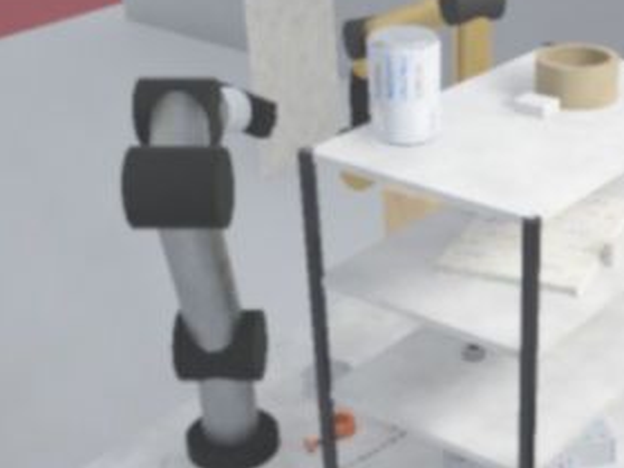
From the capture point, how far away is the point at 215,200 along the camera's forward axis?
1.479m

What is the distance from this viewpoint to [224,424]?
175.8 cm

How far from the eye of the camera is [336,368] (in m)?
1.944

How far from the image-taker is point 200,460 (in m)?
1.769

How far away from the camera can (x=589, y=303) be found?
123.5 cm

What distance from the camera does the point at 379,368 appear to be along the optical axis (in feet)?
4.680

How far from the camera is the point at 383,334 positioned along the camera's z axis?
2.100 metres

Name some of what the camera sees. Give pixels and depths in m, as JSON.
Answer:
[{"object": "book", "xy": [562, 247], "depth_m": 1.331}, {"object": "can", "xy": [403, 86], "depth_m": 1.234}]

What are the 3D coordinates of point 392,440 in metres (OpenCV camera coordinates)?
(0.122, 0.313, 1.804)

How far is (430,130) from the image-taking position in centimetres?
126.3
